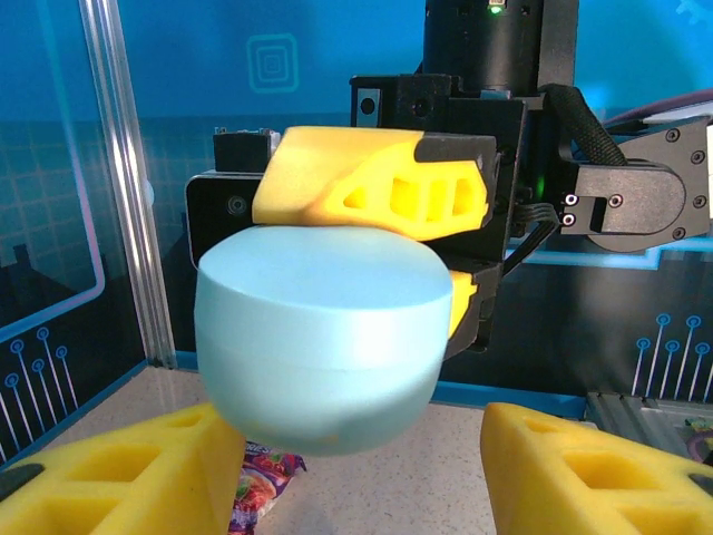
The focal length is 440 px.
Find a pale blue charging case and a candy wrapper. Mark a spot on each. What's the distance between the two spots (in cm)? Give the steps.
Pale blue charging case: at (323, 322), depth ~ 6.0 cm
Candy wrapper: at (269, 470), depth ~ 45.2 cm
Gap in the image plane ~ 22.4 cm
Depth gap = 45.2 - 6.0 = 39.2 cm
Straight-line distance = sqrt(gap in the image plane**2 + depth gap**2) = sqrt(22.4**2 + 39.2**2) = 45.1 cm
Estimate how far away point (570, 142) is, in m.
0.209
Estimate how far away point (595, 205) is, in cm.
20.0
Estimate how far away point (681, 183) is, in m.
0.192
